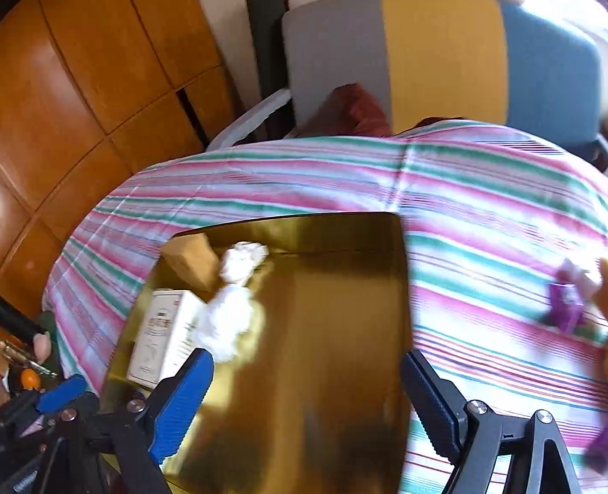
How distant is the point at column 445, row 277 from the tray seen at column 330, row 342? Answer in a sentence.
The segment joining the tray seen at column 330, row 342 and the point at column 445, row 277 has a length of 0.127m.
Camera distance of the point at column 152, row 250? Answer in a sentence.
Judging by eye, the point at column 152, row 250 is 0.390m from the camera.
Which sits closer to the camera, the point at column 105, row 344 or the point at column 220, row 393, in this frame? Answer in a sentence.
Of the point at column 105, row 344 and the point at column 220, row 393, the one in front from the camera's view is the point at column 220, row 393.
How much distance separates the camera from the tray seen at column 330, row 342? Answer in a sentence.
Judging by eye, the tray seen at column 330, row 342 is 0.217m from the camera.
